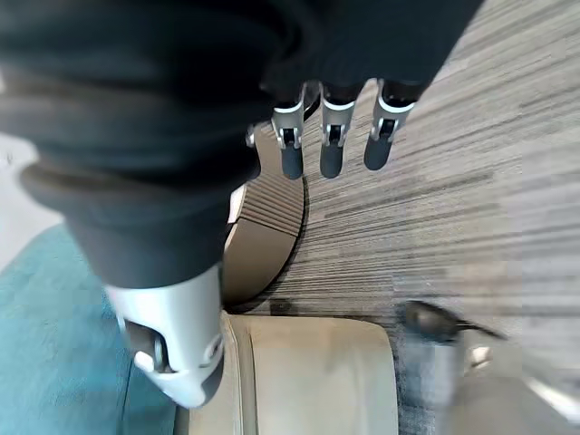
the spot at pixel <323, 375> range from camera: 40 centimeters.
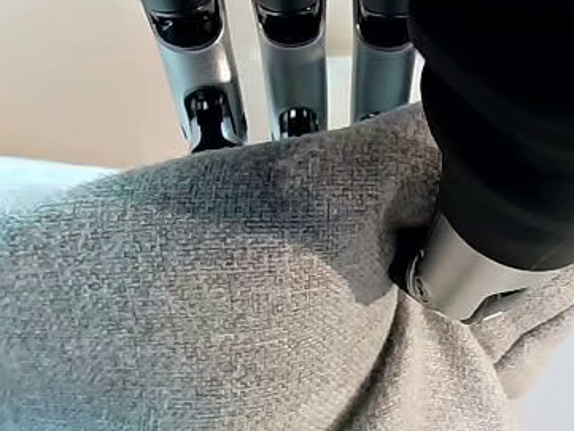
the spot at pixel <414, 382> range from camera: 9 centimeters.
